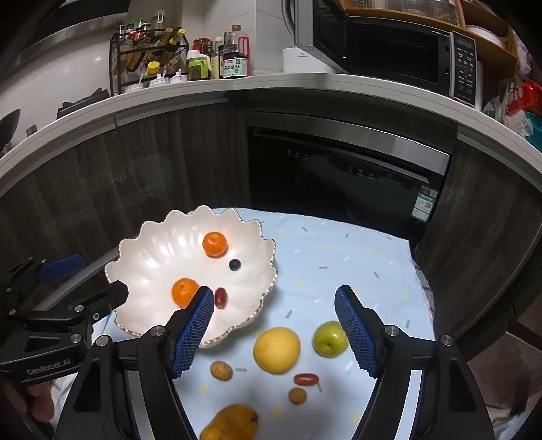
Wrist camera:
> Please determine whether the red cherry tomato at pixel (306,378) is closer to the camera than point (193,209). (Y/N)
Y.
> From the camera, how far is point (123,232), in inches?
18.5 in.
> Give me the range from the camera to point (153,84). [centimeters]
53.5 cm.
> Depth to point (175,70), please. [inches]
23.2 in.
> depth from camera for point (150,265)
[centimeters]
33.7 cm.
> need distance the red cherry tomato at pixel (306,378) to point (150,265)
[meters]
0.319 m.
